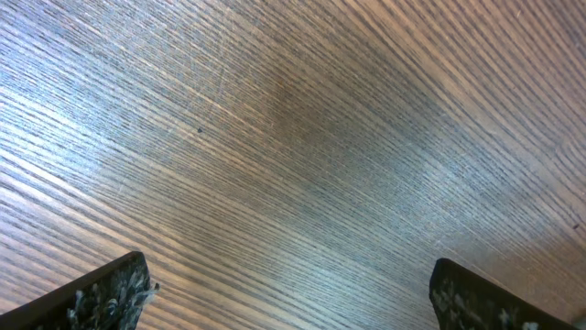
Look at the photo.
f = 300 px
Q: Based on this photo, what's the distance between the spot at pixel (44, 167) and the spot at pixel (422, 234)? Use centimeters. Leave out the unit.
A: 18
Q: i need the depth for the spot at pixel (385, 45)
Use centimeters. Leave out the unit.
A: 11
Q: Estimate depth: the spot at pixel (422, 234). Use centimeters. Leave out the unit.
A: 15
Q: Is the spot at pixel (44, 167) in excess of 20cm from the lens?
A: No
